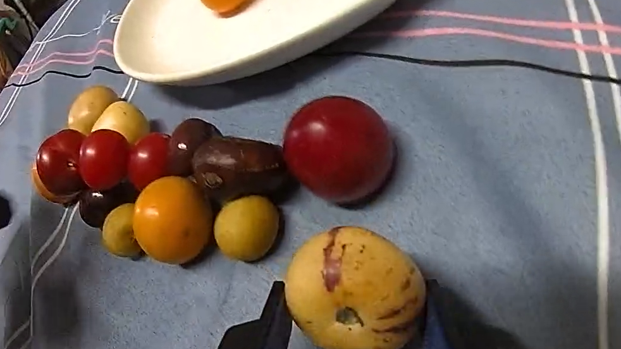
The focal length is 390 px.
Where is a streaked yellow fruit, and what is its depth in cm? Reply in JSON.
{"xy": [355, 307], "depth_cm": 9.8}
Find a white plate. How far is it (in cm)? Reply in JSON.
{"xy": [300, 34], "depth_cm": 16.3}
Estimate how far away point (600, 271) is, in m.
0.11
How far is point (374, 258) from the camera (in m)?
0.10
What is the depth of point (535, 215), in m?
0.13
